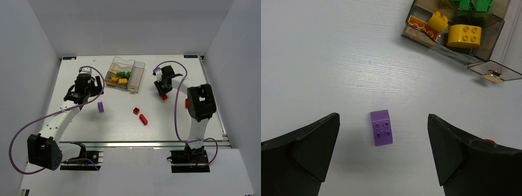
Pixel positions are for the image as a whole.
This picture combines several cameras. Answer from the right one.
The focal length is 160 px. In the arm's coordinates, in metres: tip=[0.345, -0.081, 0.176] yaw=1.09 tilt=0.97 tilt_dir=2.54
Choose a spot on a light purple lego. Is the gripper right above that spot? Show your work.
Light purple lego: at (381, 132)
Spot straight below the gripper: (372, 114)
Gap right in the picture ≈ 0.016 m
Gap up in the picture ≈ -0.030 m
Picture right, in the arm's axes = (cos(yaw), sin(yaw)) = (cos(1.09), sin(1.09)) = (0.462, 0.887)
Picture up, in the arm's axes = (-sin(yaw), cos(yaw)) = (-0.887, 0.462)
Move = gap right × picture right + gap up × picture up = 0.016 × (0.462, 0.887) + (-0.030) × (-0.887, 0.462) = (0.034, 0.000) m
New position = tip + move = (0.345, -0.081) + (0.034, 0.000) = (0.379, -0.081) m
Length of the move = √(0.034² + 0.000²) = 0.034 m
Lined up (within 0.02 m)? 0.034 ≥ 0.02, so no
